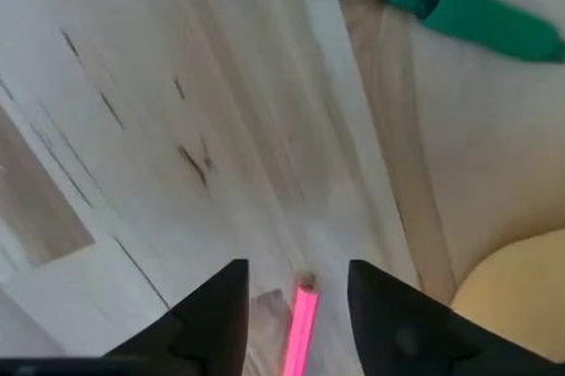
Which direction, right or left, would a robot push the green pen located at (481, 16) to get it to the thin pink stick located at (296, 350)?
left
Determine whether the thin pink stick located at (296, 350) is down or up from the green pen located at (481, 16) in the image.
down
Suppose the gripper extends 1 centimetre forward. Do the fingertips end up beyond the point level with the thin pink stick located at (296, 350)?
no
